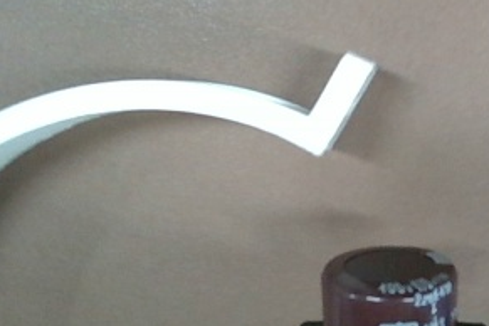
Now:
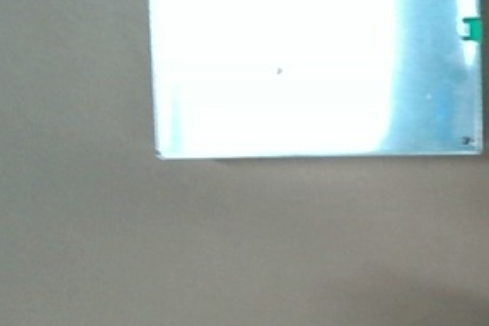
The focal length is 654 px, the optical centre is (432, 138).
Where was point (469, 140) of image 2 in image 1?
out of view
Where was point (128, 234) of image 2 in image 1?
out of view
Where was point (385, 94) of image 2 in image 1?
out of view
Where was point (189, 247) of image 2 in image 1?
out of view
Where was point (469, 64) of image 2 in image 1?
out of view
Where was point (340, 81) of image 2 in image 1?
out of view
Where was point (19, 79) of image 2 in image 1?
out of view
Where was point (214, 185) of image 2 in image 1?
out of view
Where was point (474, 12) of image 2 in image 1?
out of view
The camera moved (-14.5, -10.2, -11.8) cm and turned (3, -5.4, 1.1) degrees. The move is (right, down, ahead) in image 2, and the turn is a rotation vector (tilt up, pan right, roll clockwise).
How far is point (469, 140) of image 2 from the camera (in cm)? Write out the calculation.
Match in image 1: out of view, so can't triangulate
Estimated depth ≈ 25.3 cm
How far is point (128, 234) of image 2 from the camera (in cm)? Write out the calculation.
Match in image 1: out of view, so can't triangulate
Estimated depth ≈ 30.3 cm
